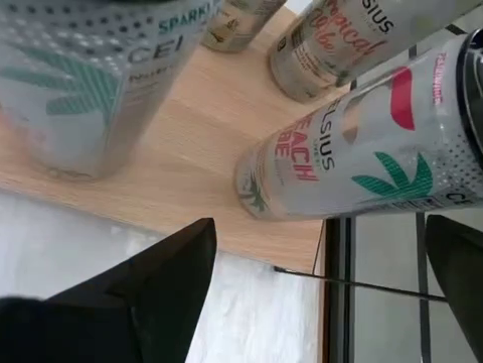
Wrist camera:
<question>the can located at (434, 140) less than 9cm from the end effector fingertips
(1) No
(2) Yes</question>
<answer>2</answer>
